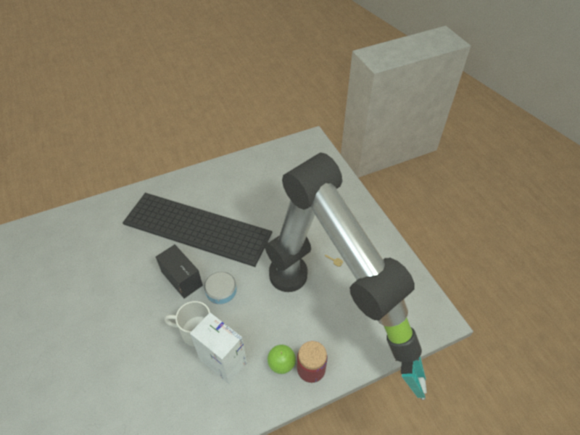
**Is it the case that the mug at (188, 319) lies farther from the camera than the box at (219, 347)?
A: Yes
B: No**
A

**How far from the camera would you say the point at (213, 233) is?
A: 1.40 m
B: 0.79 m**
A

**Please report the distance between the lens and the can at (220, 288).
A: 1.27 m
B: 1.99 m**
A

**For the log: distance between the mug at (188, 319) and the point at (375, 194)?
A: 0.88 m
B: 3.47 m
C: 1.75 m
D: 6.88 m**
C

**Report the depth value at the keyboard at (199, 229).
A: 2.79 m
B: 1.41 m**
B

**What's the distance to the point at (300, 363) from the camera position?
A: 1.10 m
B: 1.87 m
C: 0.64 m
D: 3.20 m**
A

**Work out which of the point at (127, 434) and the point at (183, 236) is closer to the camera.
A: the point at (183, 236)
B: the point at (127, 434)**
B

